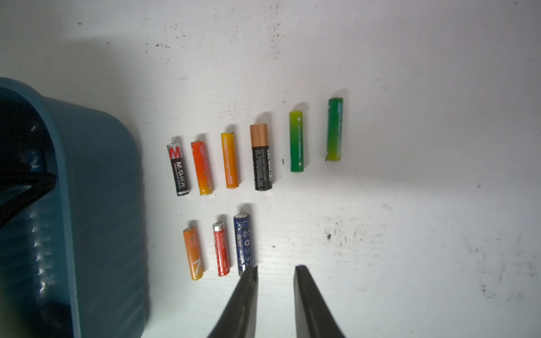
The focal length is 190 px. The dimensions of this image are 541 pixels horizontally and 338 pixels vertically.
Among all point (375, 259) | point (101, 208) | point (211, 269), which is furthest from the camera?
point (211, 269)

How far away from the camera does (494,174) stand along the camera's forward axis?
12.9cm

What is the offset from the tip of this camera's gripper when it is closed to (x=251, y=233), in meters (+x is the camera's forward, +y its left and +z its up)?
(0.069, 0.016, -0.002)

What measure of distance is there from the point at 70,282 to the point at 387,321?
22.1cm

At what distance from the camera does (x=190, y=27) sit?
0.157m

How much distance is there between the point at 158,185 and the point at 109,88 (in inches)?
3.76

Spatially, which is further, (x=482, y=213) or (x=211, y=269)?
(x=211, y=269)

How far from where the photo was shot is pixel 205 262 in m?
0.176

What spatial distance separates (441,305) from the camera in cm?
14.3

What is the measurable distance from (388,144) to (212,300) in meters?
0.197

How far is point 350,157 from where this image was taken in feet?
0.472

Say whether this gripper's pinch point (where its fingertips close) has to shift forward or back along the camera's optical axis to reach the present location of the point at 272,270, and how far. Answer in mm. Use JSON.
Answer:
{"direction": "forward", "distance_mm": 69}

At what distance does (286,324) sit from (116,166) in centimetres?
18.4

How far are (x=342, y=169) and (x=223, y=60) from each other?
0.125m

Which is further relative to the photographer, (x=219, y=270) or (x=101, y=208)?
(x=219, y=270)

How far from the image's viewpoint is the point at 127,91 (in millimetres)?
173

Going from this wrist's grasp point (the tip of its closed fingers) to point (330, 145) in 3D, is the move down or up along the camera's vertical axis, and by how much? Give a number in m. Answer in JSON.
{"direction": "up", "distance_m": 0.066}

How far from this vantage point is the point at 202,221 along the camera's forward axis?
172mm

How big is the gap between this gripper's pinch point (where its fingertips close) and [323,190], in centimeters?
7.7

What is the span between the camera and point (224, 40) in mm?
153

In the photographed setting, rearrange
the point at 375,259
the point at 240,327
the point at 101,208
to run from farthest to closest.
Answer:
1. the point at 375,259
2. the point at 101,208
3. the point at 240,327

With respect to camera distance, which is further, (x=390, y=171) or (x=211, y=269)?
(x=211, y=269)

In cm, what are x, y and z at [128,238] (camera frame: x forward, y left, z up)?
(15.5, 11.6, -5.3)

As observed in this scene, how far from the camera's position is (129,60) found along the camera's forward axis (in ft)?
0.556

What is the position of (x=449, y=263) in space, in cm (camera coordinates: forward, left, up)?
(13.9, -13.2, -6.5)

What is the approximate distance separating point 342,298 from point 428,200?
0.097 metres

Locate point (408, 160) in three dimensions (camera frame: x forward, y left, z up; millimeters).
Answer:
(137, -100, 5)
